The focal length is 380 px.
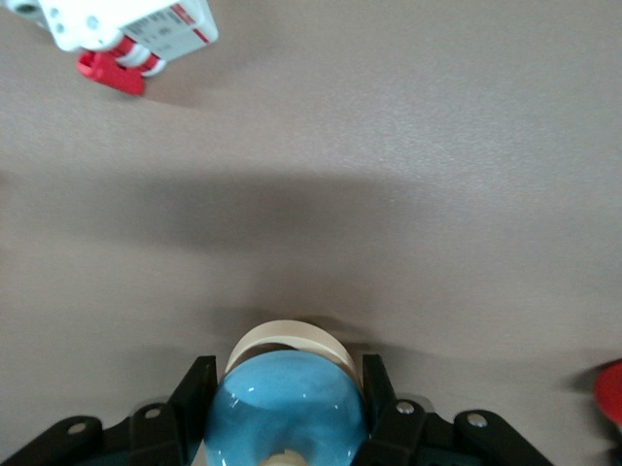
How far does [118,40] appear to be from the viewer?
0.393ft

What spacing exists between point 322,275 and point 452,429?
0.073 metres

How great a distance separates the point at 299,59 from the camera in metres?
0.146

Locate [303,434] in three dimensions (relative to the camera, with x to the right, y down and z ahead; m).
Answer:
(-0.003, 0.060, 0.111)

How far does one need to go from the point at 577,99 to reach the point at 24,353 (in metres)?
0.259

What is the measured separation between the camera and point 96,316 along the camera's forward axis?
16.8 centimetres

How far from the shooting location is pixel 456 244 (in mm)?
151

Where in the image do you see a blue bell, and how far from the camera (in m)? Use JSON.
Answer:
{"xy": [289, 406], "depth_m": 0.114}

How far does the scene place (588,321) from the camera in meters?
0.151

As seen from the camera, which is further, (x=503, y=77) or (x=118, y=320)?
(x=118, y=320)

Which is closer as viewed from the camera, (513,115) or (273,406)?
(273,406)

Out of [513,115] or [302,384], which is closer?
[302,384]

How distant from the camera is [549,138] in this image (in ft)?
0.466

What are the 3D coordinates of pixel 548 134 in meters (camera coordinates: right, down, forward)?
(0.090, -0.038, 0.142)

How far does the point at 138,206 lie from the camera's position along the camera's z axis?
6.26 inches

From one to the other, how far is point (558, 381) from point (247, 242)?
0.143m

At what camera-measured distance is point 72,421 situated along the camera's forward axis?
10.4 cm

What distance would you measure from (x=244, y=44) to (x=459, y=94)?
0.280ft
